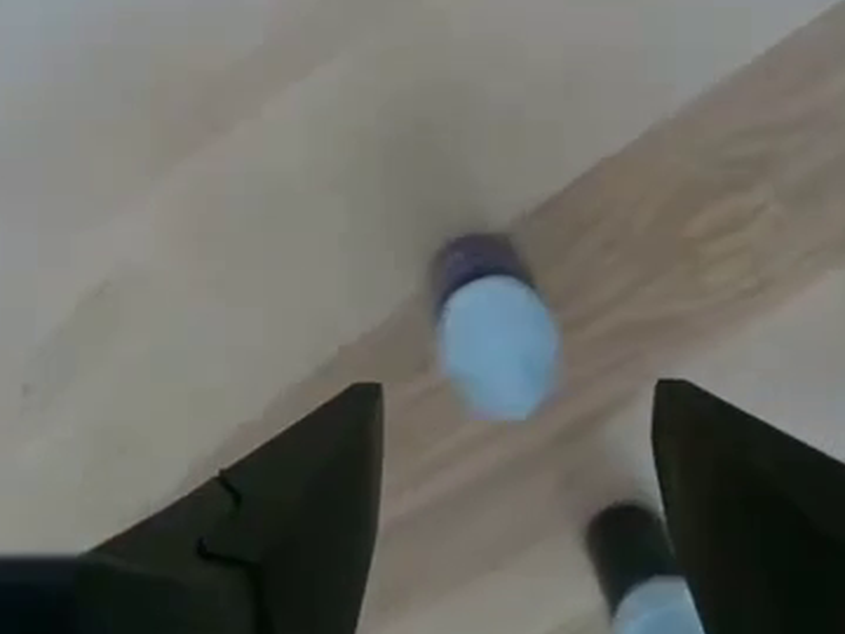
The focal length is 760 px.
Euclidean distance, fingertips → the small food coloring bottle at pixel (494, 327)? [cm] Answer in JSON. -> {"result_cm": 1.4}
